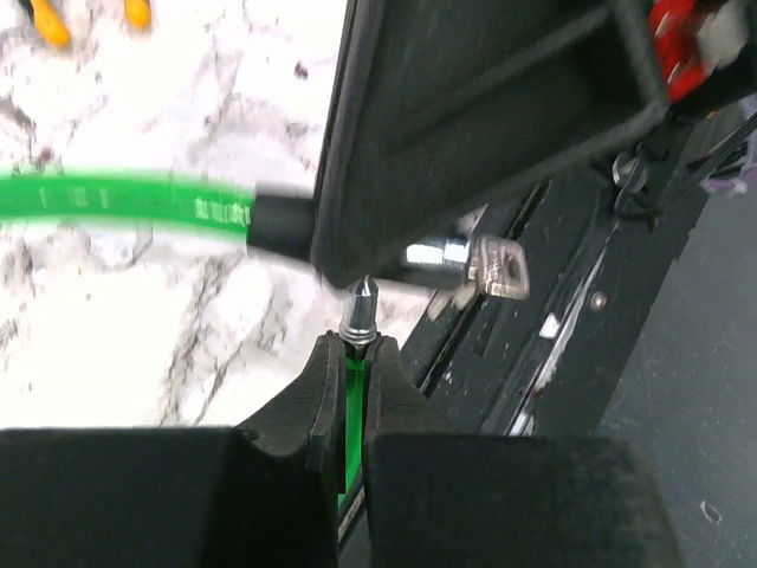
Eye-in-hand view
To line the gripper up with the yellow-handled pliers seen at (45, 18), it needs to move 14.6 cm left.
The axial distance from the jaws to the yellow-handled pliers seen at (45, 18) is 14.8 cm.
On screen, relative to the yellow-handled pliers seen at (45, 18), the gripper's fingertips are lower.
